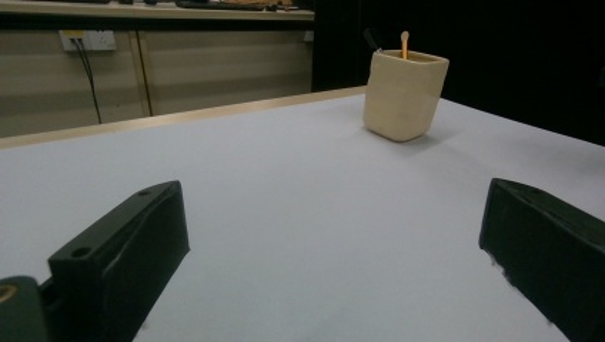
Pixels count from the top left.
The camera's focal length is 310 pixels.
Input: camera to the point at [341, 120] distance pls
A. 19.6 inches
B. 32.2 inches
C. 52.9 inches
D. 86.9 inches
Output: A.
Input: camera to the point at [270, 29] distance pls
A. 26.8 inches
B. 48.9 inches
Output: B.
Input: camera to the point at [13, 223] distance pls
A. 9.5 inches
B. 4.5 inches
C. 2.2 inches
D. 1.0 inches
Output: A.
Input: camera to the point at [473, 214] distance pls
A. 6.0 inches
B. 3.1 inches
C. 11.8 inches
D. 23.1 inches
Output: C.
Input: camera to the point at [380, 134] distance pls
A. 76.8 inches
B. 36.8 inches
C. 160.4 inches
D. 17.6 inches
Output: D.
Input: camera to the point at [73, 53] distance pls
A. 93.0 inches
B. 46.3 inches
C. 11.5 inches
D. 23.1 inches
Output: B.
